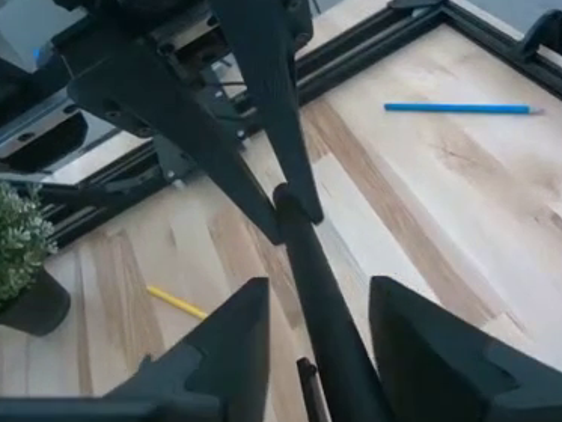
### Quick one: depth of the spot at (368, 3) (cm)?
73.4 cm

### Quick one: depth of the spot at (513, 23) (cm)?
186.2 cm

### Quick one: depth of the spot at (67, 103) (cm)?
16.6 cm

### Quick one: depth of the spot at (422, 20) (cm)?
65.1 cm

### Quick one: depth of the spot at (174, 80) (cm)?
15.1 cm

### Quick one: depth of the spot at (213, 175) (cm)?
16.2 cm

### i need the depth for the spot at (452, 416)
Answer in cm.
6.6 cm

